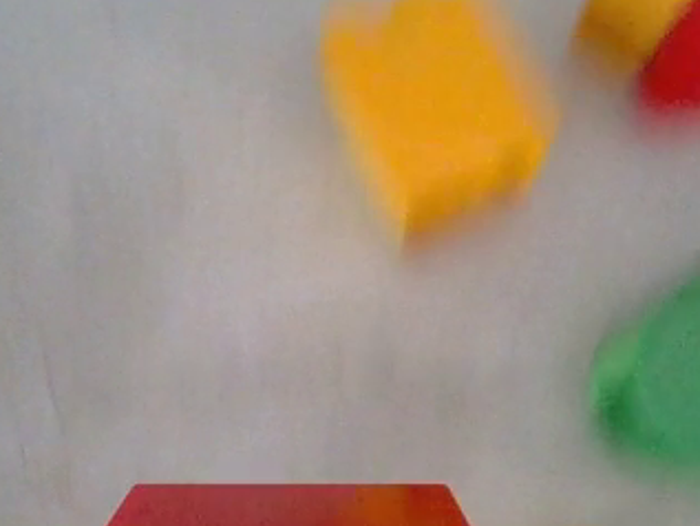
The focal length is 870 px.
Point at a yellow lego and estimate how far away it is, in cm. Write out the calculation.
Position in the image: (444, 109)
Endpoints: (385, 5), (489, 197)
Size in the image = √((489 - 385)² + (197 - 5)²) = 218 px
Physical size ≈ 4.2 cm
Distance from the camera = focal length × physical size / size in the image = 870 × 4.2 / 218 = 16.8 cm
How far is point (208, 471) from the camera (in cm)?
19.7
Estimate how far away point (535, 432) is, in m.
0.188
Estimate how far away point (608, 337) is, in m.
0.187
